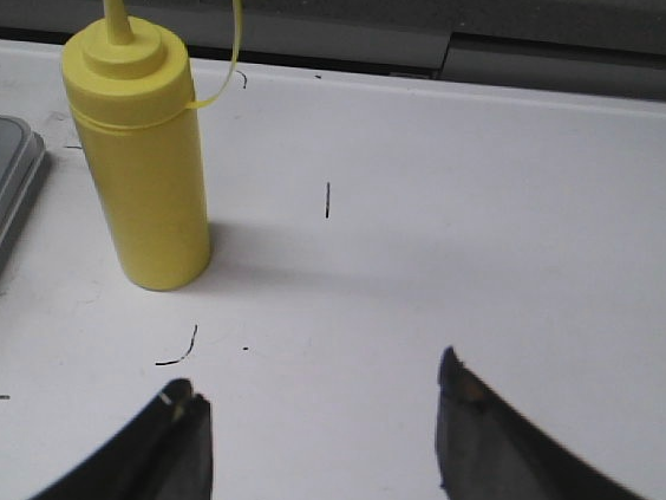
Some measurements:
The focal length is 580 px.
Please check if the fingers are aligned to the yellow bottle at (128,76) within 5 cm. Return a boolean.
False
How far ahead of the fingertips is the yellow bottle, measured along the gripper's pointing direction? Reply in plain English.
The approach-axis offset between the TCP and the yellow bottle is 18.5 cm.
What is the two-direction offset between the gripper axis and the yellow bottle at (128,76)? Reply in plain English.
Aligning the claw with the yellow bottle at (128,76) in the gripper's frame takes 8.9 cm to the left and 5.4 cm up.
